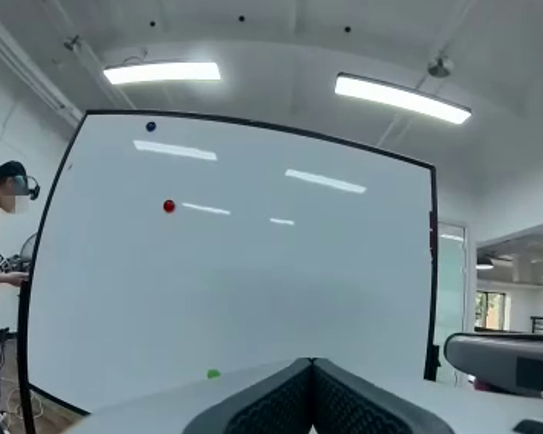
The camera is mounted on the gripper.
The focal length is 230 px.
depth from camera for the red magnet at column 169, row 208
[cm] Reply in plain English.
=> The red magnet at column 169, row 208 sits 58.8 cm from the camera.
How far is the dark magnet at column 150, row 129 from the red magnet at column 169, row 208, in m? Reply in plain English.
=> The distance of the dark magnet at column 150, row 129 from the red magnet at column 169, row 208 is about 0.268 m.
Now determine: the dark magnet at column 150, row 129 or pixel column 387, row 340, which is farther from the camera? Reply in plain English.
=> Of the pair the dark magnet at column 150, row 129 and pixel column 387, row 340, the one farther out is the dark magnet at column 150, row 129.
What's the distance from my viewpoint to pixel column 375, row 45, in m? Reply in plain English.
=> The camera is separated from pixel column 375, row 45 by 1.953 m.
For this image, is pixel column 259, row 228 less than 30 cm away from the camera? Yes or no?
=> no
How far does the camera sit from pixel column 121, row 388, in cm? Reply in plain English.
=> Pixel column 121, row 388 is at a depth of 45.4 cm.
